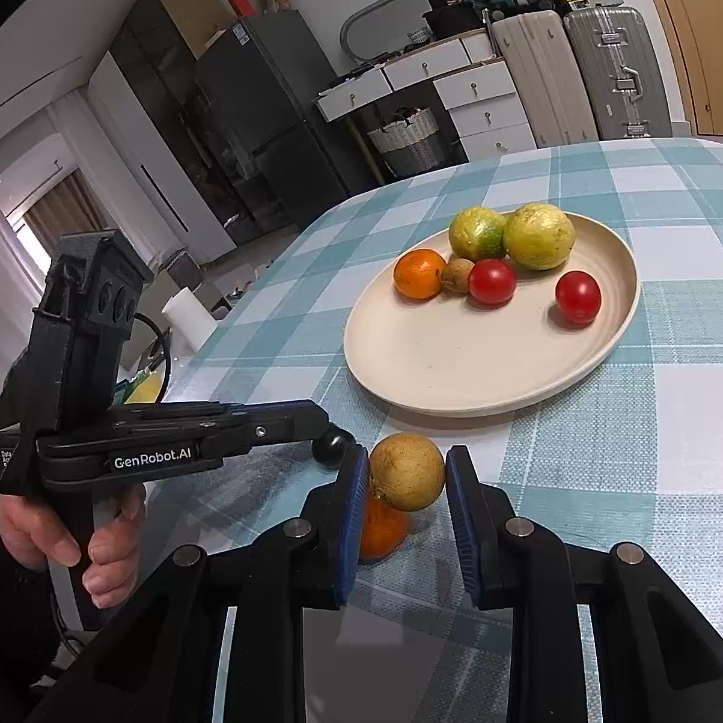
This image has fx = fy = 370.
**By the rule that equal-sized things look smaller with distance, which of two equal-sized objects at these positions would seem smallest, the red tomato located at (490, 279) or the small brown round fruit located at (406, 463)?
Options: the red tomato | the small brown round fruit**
the red tomato

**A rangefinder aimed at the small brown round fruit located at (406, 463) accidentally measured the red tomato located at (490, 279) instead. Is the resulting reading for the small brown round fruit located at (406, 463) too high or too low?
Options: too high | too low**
too high

